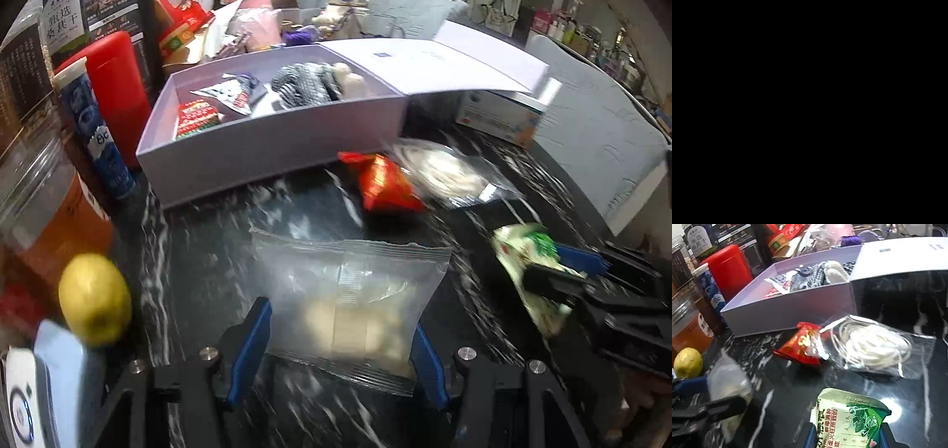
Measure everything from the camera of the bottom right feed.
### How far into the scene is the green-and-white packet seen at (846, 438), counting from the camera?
100 millimetres

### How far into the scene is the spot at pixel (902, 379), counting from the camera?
157 millimetres

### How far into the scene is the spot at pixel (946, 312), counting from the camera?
211 millimetres

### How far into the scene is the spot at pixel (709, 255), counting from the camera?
355 millimetres

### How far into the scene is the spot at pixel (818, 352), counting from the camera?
193 millimetres

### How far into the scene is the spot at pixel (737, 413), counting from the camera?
157 millimetres

